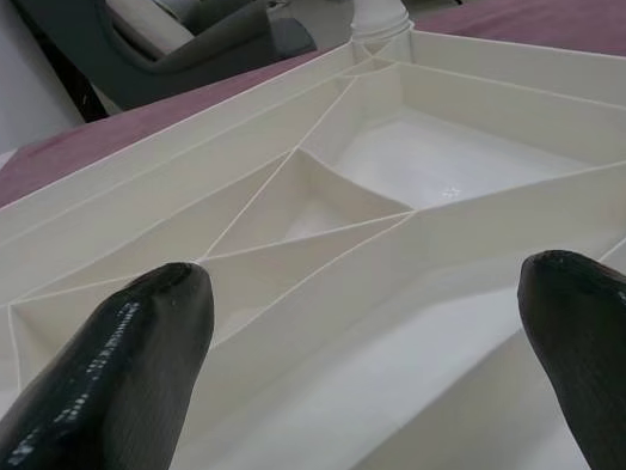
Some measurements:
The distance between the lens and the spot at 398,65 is 30.5 centimeters.
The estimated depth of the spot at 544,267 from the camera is 9.1 centimeters.
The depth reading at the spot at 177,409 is 8.2 centimeters.
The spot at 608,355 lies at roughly 7.1 centimeters from the camera.
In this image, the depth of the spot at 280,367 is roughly 17.0 centimeters.
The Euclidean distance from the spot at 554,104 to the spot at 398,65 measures 11.5 centimeters.
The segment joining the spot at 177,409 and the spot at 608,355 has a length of 6.9 centimeters.
